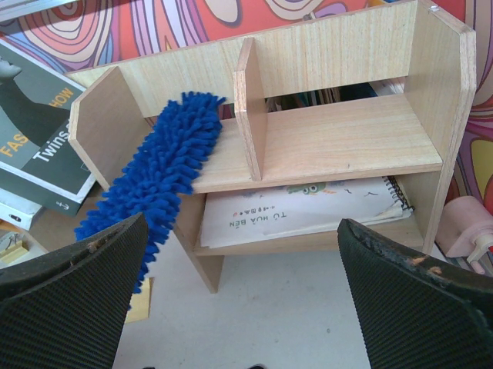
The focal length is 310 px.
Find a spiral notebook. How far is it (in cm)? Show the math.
Location: (249, 215)
Edges: (202, 222), (402, 193)
Span in the image = sqrt((402 - 202)^2 + (222 - 193)^2) = 202 px
True span ≈ 28.9 cm
Depth = focal length * true span / span in the image = 310 * 28.9 / 202 = 44.4 cm
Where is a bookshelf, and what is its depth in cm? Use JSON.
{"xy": [404, 134], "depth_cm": 33.5}
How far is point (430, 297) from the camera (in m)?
0.08
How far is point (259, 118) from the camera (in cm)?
35.2
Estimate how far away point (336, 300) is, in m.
0.47
